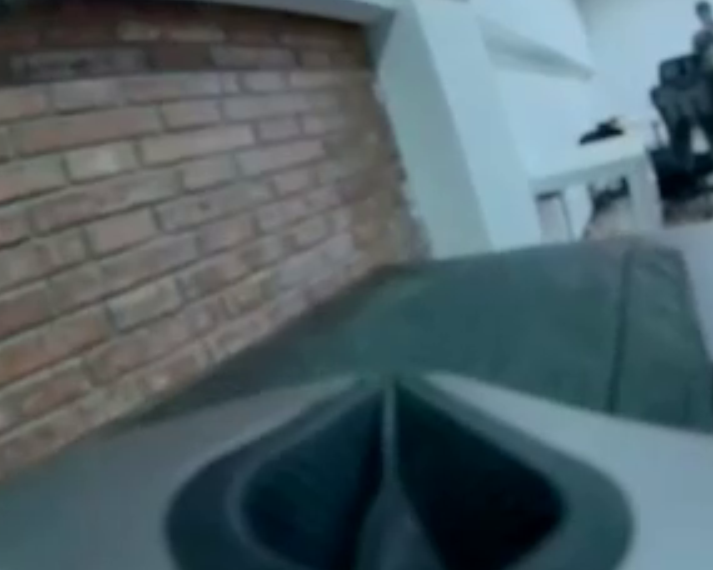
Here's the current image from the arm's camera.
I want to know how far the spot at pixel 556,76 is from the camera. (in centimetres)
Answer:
around 266.4 centimetres
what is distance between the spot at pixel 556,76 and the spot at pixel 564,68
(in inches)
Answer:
around 12.3 inches
